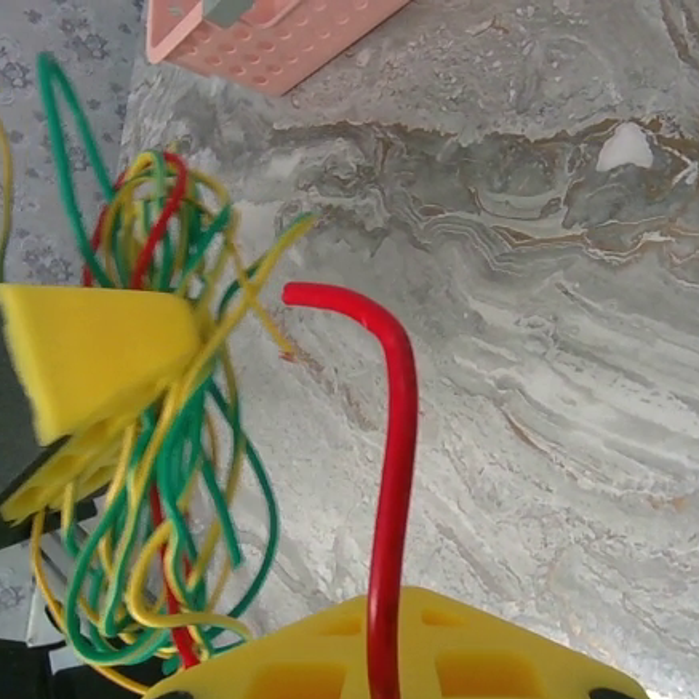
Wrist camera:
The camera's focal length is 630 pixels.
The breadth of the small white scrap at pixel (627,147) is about 0.017 metres.
